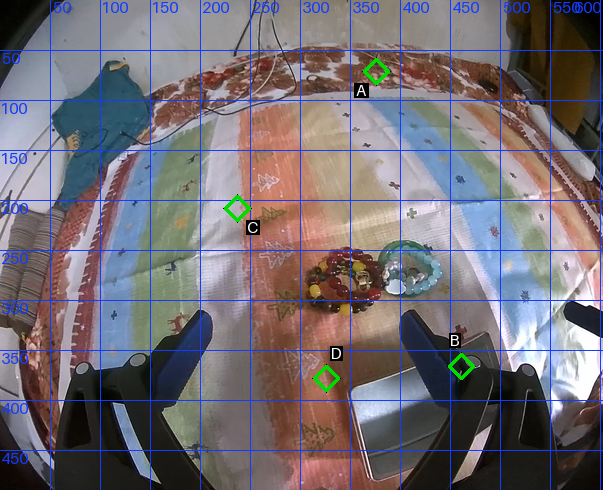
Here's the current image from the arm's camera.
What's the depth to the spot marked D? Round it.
The distance from the camera to the spot marked D is 8 inches.
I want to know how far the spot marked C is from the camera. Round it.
In this image, the depth of the spot marked C is roughly 13 inches.
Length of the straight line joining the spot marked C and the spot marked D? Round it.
The distance of the spot marked C from the spot marked D is about 10 inches.
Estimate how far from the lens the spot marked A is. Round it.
The distance between the lens and the spot marked A is 22 inches.
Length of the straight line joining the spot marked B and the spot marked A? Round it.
In the real scene, the spot marked B and the spot marked A are separated by 32 inches, point to point.
